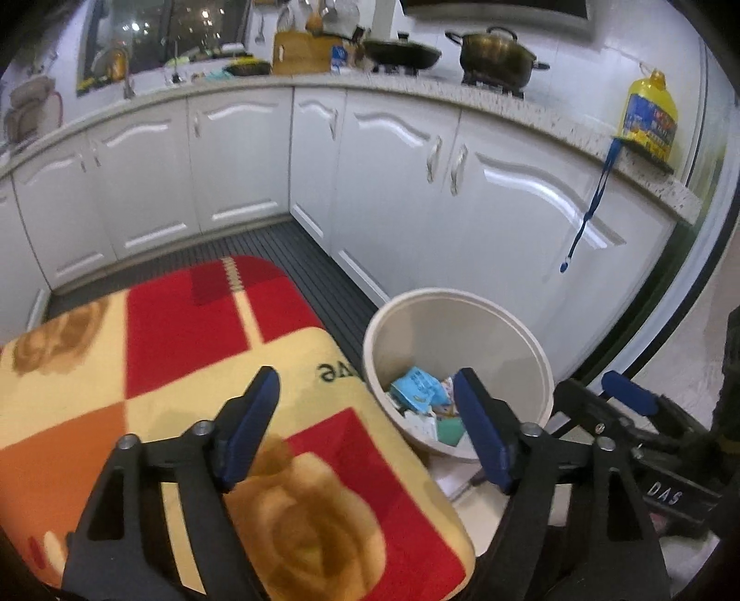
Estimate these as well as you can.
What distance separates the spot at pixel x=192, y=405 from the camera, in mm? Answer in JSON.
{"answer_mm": 174}
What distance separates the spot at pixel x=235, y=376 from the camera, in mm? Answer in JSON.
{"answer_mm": 200}
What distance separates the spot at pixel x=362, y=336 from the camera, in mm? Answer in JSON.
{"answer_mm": 903}
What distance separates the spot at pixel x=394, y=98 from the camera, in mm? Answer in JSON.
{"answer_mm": 567}
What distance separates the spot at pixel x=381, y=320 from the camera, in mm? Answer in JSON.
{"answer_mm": 364}
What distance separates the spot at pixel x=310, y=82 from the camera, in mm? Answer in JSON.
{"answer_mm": 805}
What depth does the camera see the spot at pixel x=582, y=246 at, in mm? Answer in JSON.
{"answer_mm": 350}
